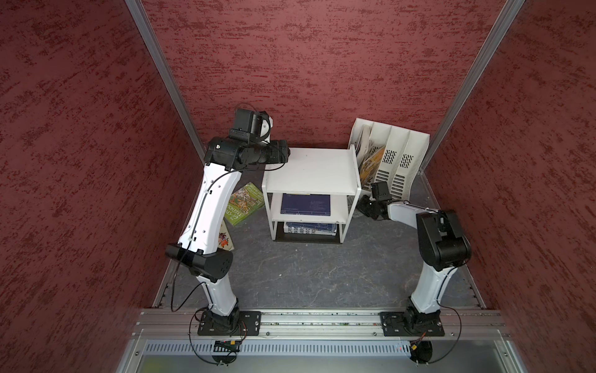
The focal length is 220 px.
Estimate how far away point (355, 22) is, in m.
0.758
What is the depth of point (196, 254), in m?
0.436
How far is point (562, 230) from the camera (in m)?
0.592
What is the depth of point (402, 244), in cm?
94.2
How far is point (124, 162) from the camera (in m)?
0.695
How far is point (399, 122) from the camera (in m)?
1.076
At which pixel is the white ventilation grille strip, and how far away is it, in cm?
(205, 347), 71.5 cm
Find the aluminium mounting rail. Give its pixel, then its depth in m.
(274, 324), 0.767 m
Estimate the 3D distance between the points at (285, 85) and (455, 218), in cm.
76.7
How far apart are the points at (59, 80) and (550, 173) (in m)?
1.258
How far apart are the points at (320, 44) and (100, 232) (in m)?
0.903
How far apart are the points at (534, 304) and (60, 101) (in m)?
1.359
